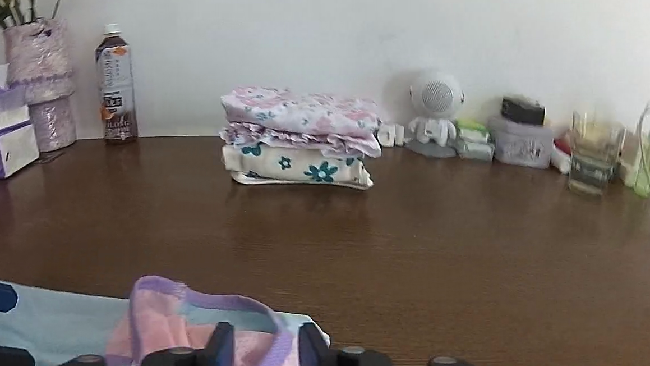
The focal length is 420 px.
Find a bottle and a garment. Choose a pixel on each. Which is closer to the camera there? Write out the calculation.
Bottle: pixel (112, 54), depth ≈ 62.2 cm
Garment: pixel (267, 108), depth ≈ 44.7 cm
Comparison: 44.7 < 62.2
Closer to the camera: garment
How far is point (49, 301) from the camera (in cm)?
28.7
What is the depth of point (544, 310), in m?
0.270
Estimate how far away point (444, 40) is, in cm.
58.8
